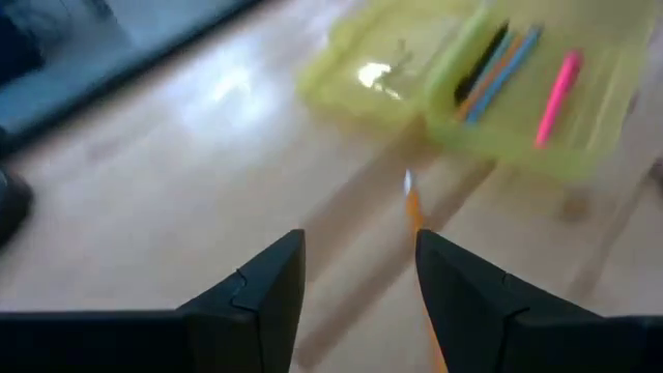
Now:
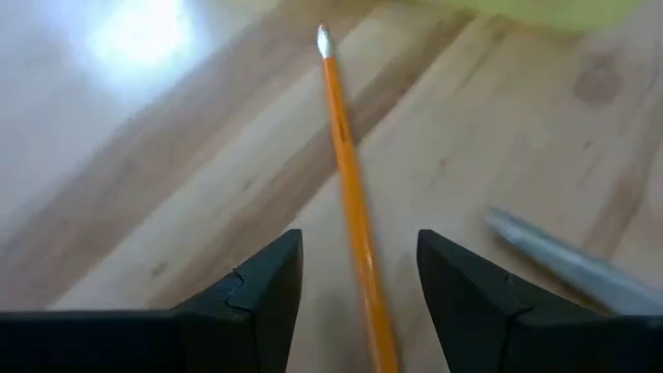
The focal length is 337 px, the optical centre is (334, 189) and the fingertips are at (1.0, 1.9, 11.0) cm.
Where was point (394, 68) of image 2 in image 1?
[447, 198]
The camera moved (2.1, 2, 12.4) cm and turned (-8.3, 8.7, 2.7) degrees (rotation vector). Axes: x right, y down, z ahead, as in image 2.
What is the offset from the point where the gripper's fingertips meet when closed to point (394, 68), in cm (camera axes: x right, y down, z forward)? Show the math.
In image 1: (447, 198)
Lens distortion: small
With the camera's turn undone = (447, 198) rotated by (8.3, -8.7, -2.7) degrees = (392, 145)
Disparity in y = 145 - 68 = 77 px
Pixels from centre = 145 - 189 = -44 px
Depth = (focal length × move down - pixels from centre × move ahead) / disparity = (337 × 2 - (-44) × 12.4) / 77 = (674 - (-545.6)) / 77 = 1219.6 / 77 = 15.8 cm
Right of the camera = (x - centre x) × depth / focal length = (394 - 334) × 15.8 / 337 = 2.8 cm
Down from the camera = (y - centre y) × depth / focal length = (68 - 189) × 15.8 / 337 = -5.7 cm
From the fingertips = (right, down, depth) - fingertips = (2.8, -5.7, 15.8) - (1.0, 1.9, 11.0) = (1.8, -7.6, 4.8) cm
Would closing now pinch that exact spot? no
